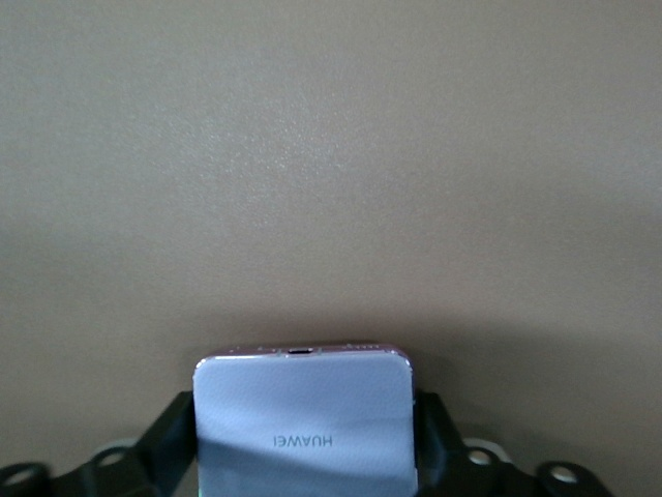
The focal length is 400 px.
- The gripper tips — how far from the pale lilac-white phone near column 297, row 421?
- roughly 3.7 cm
